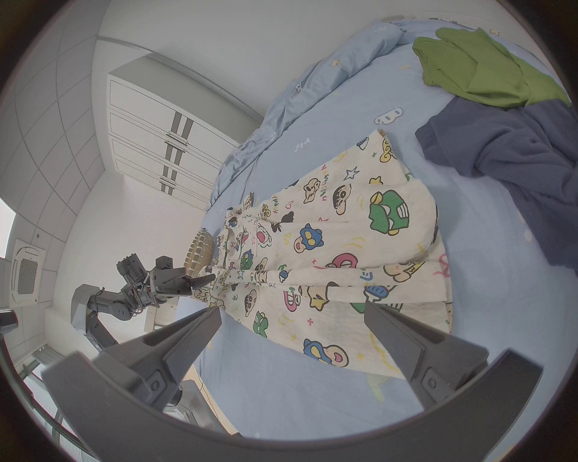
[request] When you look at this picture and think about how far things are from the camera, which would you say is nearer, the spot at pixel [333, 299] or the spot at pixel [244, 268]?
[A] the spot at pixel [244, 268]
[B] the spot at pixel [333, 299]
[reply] [B]
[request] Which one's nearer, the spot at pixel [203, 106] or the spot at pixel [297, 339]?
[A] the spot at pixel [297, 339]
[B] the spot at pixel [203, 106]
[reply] [A]
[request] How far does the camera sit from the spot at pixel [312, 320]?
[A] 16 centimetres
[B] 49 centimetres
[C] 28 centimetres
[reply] [A]
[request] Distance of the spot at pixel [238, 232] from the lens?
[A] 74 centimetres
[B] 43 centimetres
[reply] [B]
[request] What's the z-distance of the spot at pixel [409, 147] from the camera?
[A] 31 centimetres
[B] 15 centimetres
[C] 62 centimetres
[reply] [B]
